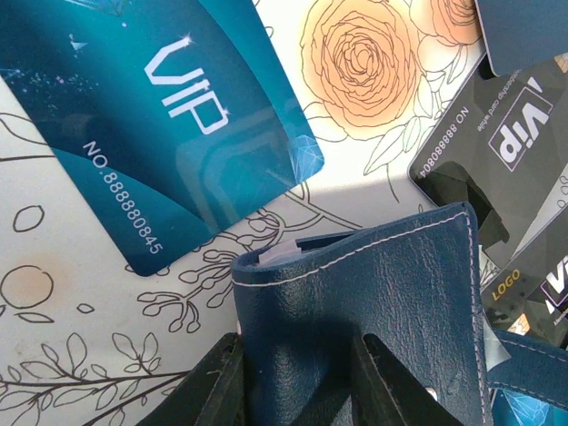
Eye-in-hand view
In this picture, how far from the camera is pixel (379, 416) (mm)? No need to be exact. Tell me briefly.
Roughly 64 mm from the viewpoint.

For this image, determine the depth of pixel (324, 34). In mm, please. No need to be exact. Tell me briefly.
Around 100 mm.

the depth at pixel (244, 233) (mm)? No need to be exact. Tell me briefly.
It's about 97 mm away.

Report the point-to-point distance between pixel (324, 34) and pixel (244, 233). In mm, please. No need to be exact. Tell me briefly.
I get 55 mm.

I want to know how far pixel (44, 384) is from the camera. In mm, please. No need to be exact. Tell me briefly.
I'd estimate 83 mm.

